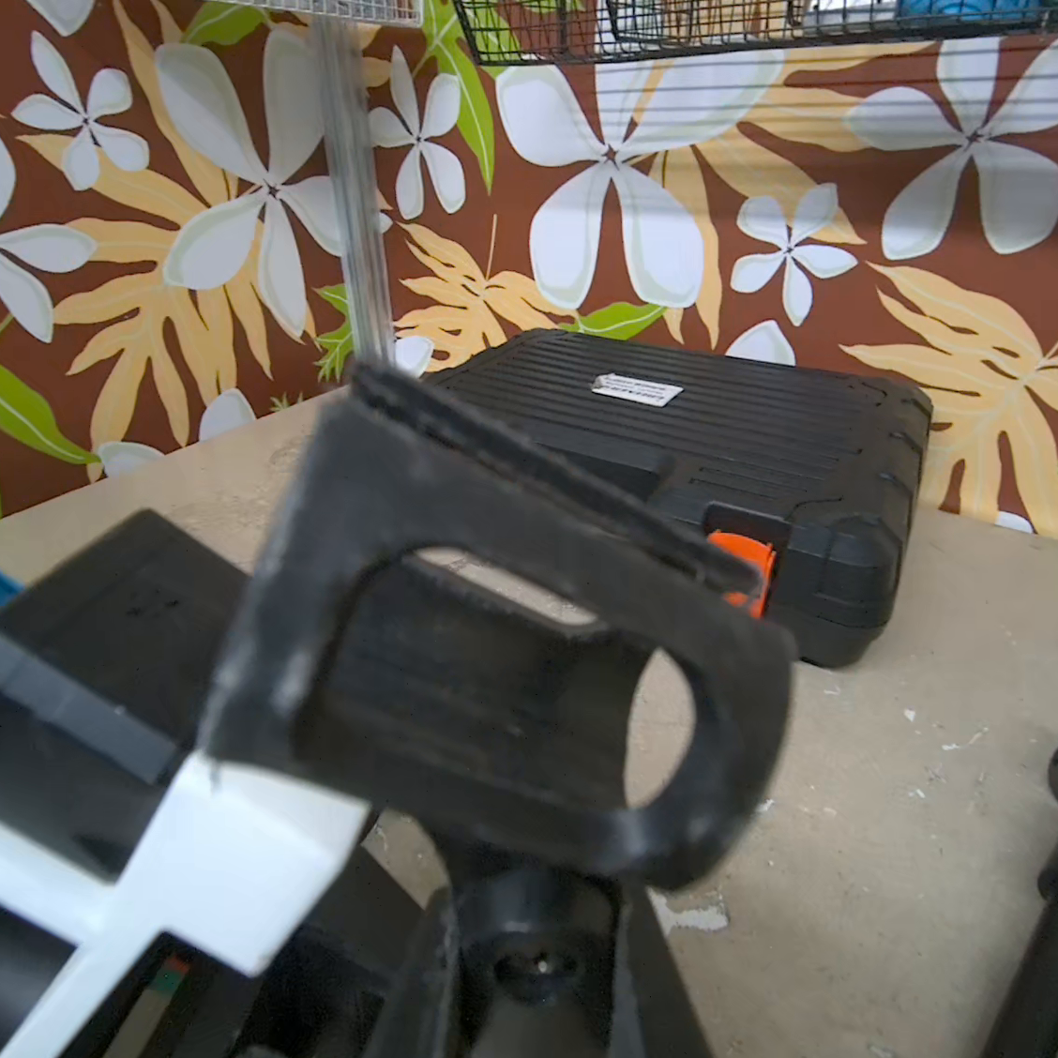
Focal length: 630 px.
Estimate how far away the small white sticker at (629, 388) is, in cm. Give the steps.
Physical size ≈ 6.4 cm
Opposite edges: (592, 381), (673, 397)
Size in the image = √((673 − 592)² + (397 − 381)²) = 83 px
Distance from the camera = focal length × physical size / size in the image = 630 × 6.4 / 83 = 48.6 cm
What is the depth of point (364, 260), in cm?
75.4
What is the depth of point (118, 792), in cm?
6.8
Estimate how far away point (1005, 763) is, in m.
0.30
